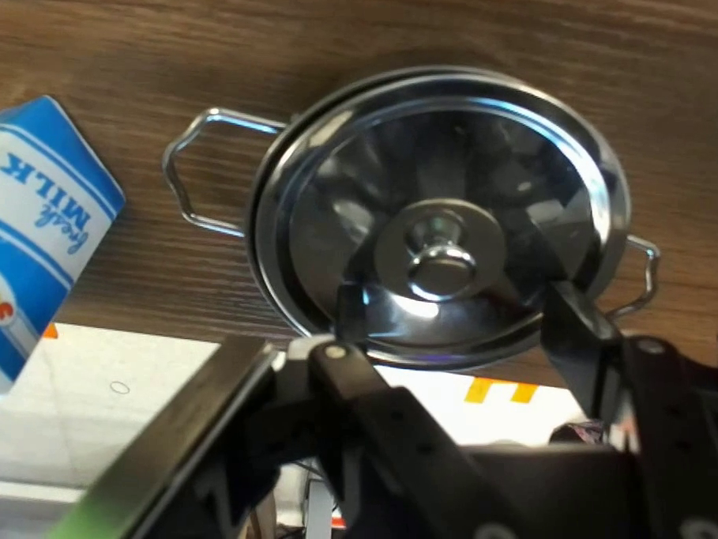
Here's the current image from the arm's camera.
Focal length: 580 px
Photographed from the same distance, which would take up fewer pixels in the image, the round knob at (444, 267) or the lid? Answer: the round knob
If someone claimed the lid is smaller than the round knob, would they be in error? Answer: yes
